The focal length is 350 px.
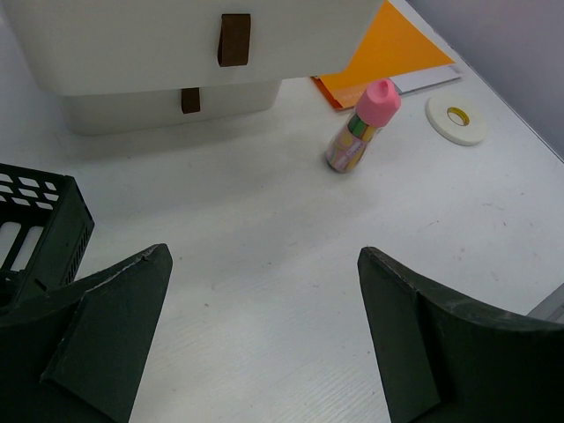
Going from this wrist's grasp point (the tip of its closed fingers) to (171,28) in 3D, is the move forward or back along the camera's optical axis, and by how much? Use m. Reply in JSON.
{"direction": "forward", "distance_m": 0.073}

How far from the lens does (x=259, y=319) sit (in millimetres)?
350

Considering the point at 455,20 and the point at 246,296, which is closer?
the point at 246,296

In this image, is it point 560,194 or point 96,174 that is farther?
point 560,194

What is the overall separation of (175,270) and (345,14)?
0.912 feet

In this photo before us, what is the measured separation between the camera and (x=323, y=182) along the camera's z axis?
452 mm

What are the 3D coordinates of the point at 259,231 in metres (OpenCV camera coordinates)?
(-0.018, 0.019, 0.397)

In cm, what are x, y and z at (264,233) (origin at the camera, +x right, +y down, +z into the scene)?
(-1.2, 2.1, 39.7)

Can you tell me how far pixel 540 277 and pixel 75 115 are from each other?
0.618 metres

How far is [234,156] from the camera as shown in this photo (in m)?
0.438

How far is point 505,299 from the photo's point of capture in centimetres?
43.7

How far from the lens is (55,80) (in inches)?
9.02

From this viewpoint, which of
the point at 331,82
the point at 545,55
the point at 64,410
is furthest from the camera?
the point at 545,55

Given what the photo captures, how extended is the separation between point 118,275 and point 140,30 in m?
0.178

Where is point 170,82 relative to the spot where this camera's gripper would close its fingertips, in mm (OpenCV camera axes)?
(-75, -118, 113)

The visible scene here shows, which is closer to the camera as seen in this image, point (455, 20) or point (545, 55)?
point (545, 55)

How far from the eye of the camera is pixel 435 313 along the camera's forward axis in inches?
3.09

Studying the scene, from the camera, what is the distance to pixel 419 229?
0.455 m

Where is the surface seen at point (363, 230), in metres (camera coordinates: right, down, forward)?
(0.110, 0.019, 0.433)

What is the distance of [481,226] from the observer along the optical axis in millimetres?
487

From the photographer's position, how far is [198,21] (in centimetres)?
22.4

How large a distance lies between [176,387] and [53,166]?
0.265 meters

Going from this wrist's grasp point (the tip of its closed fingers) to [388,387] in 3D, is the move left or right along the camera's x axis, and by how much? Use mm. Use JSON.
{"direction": "right", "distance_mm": 42}

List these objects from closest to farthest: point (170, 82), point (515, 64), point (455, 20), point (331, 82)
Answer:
point (170, 82) → point (331, 82) → point (515, 64) → point (455, 20)

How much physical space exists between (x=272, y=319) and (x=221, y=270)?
0.074 metres

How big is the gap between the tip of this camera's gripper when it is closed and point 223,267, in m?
0.226

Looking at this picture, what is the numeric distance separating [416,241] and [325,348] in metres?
0.189
